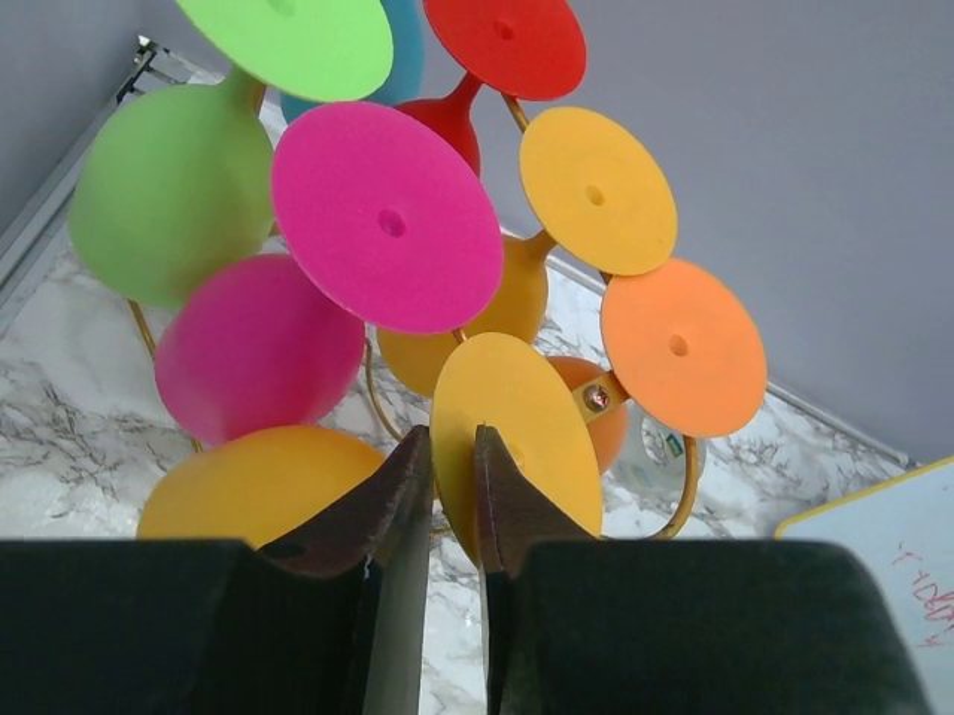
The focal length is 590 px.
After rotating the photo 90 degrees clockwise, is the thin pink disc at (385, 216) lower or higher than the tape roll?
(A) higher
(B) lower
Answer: A
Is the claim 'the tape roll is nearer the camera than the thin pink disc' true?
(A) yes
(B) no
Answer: B
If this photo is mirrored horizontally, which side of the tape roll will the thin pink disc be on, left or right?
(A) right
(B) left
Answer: A
